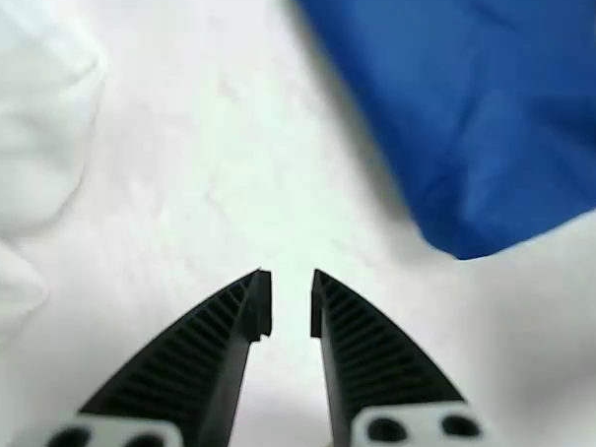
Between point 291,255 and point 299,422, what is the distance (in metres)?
0.107

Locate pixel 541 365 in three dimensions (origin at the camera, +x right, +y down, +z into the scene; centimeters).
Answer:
(13.5, 7.9, 25.0)

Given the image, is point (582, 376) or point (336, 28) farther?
point (582, 376)

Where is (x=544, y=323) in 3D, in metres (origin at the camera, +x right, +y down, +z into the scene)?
(0.133, 0.054, 0.242)

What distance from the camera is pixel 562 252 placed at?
0.230 meters

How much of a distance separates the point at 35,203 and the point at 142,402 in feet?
0.604

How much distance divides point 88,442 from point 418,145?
0.172 meters

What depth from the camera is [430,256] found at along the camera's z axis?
232 mm

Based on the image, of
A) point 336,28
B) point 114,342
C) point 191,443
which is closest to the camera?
point 191,443

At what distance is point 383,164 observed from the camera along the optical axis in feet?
0.715

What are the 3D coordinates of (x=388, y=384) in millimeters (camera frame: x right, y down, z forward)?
(18, 32, 88)

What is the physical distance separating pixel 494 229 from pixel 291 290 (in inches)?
4.13

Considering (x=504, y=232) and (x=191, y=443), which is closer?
(x=191, y=443)

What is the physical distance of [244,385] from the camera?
259mm

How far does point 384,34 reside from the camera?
19.2 cm

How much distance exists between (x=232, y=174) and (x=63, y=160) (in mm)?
85

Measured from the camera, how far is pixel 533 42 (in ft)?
0.650

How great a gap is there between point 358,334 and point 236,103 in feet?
0.465

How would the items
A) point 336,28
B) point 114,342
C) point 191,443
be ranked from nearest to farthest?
point 191,443 → point 336,28 → point 114,342

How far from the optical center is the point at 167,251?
23.4 cm

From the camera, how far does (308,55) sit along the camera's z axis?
20.4 cm

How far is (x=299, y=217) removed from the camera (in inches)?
8.93

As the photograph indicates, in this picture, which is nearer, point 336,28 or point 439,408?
point 439,408
